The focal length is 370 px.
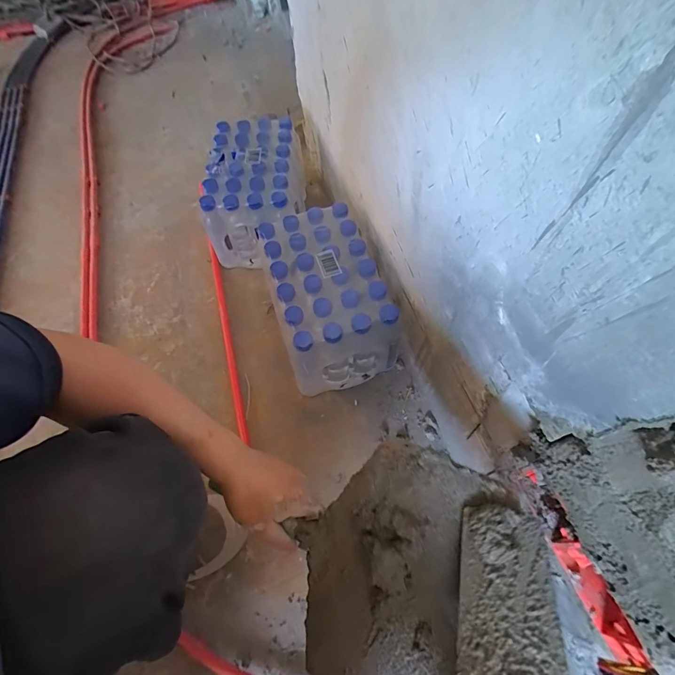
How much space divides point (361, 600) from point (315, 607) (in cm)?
5.2

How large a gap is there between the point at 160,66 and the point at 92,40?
395mm

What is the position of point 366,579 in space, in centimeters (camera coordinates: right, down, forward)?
(2.9, 24.6, 37.6)

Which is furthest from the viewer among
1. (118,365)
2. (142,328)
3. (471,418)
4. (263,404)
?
(142,328)

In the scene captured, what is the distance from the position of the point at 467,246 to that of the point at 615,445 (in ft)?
0.753

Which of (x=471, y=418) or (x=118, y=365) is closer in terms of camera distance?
(x=118, y=365)

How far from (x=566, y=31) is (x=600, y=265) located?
0.142 meters

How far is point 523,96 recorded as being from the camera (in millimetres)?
266

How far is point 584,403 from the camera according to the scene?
30.4 centimetres

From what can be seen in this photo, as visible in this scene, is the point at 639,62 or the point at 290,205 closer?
the point at 639,62

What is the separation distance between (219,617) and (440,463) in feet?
1.539

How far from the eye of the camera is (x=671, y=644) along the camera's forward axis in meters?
0.300

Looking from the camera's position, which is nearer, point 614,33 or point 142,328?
point 614,33

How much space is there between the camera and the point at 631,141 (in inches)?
8.02

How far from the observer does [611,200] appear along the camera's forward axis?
0.226 m

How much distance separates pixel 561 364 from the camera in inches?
12.46

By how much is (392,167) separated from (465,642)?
545 millimetres

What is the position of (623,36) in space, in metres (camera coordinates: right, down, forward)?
(0.147, -0.154, 0.190)

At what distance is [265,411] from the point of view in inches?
29.07

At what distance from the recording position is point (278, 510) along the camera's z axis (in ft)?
1.252

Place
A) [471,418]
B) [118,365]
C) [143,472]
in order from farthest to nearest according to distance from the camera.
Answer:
[471,418] > [118,365] > [143,472]

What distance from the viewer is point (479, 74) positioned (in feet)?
0.993

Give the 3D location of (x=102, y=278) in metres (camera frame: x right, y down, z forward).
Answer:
(-0.587, -0.148, 0.926)
